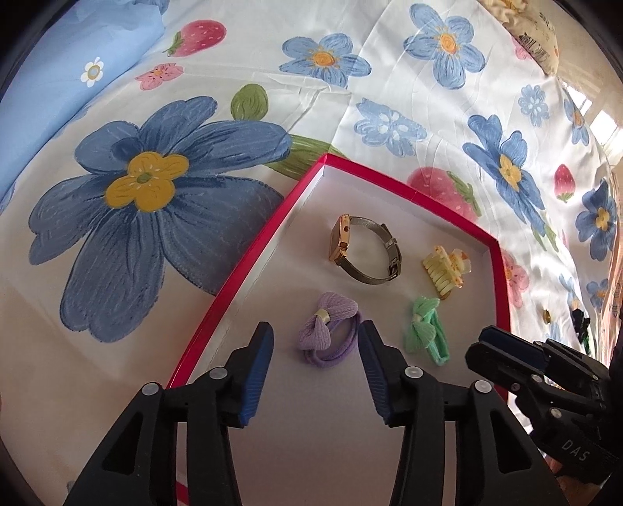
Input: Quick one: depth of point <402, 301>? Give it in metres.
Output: approx. 0.194 m
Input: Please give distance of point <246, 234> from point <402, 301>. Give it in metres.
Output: approx. 0.138 m
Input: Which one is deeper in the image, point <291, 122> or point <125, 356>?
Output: point <291, 122>
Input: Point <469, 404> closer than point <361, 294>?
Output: yes
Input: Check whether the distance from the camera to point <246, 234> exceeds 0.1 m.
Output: yes
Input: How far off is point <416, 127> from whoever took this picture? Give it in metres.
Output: approx. 0.327 m
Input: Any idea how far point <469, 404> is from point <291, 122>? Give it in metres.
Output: approx. 0.326 m
